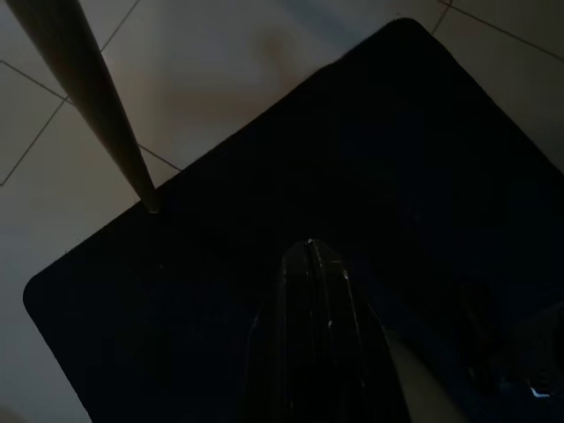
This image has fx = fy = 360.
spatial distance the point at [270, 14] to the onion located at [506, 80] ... not in the image
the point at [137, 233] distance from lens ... 71.7 centimeters
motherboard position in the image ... not in this picture
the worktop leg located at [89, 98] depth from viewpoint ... 35.5 centimeters
